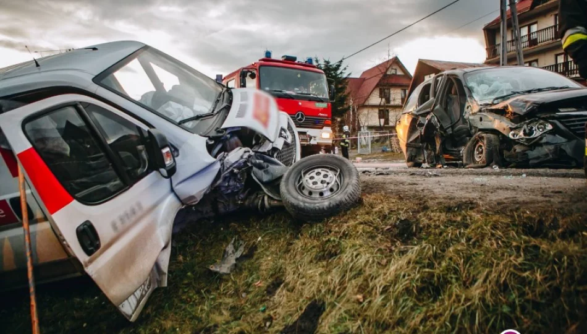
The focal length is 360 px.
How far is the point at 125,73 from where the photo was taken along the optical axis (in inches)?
128

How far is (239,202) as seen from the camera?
11.5 feet

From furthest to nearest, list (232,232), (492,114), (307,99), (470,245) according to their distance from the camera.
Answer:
(307,99) → (492,114) → (232,232) → (470,245)

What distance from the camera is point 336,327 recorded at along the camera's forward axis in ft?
6.77

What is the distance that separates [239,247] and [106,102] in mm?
1684

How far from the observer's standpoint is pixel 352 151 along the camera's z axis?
25859 millimetres

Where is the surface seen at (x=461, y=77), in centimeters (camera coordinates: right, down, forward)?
(284, -151, 602)

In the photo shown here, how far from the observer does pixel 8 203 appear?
2.36 meters

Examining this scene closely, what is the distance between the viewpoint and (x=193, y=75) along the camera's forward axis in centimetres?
426

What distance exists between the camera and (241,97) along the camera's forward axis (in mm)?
4145

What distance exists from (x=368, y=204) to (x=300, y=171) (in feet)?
2.39

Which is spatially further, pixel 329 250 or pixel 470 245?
pixel 329 250

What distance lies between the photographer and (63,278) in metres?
2.50

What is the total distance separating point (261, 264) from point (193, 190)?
0.85m

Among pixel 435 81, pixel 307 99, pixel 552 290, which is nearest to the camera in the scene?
pixel 552 290

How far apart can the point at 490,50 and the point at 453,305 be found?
111 ft

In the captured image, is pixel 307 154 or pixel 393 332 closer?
pixel 393 332

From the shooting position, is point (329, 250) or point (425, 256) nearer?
point (425, 256)

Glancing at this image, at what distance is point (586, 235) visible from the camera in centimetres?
185

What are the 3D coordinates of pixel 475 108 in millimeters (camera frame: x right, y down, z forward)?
(2806, -900, 5492)

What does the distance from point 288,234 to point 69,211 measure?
1.78 m

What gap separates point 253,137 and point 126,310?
2.04 meters

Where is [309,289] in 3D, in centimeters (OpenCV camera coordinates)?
(11, 84, 246)
